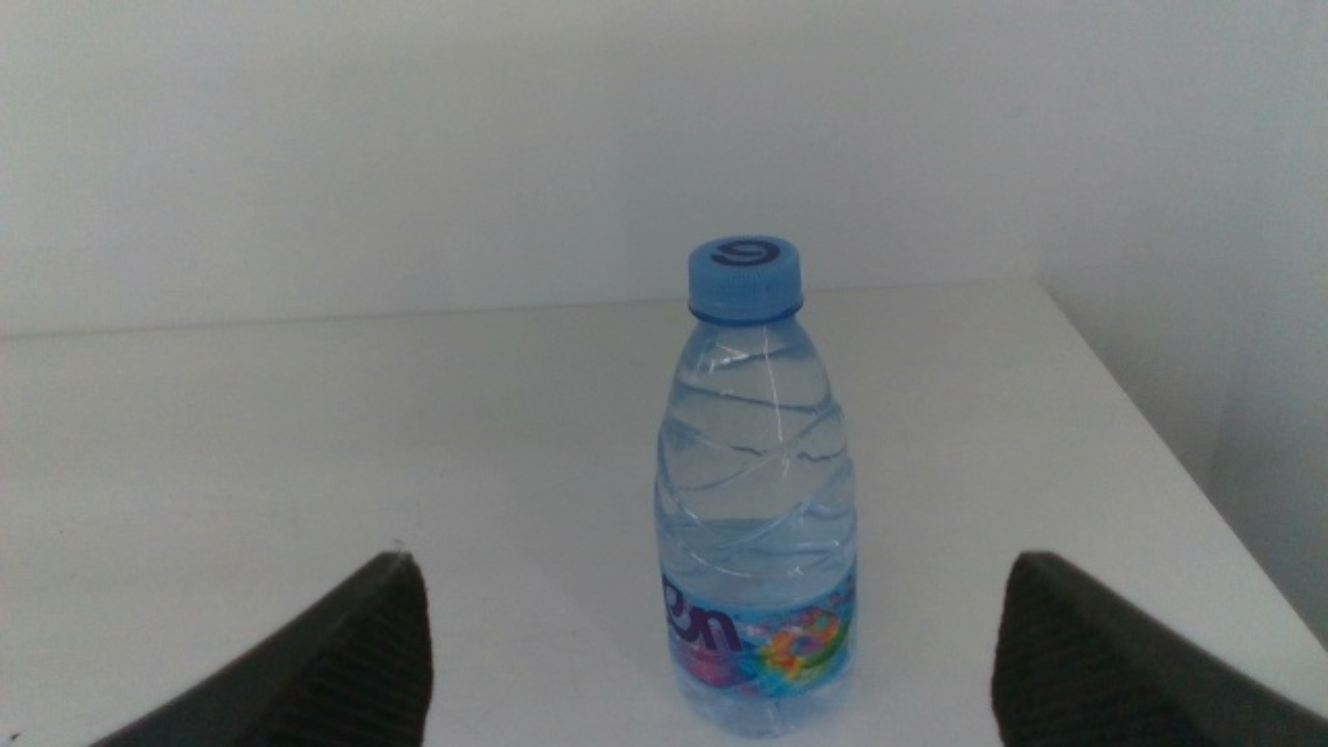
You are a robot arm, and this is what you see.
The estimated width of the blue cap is 29mm.
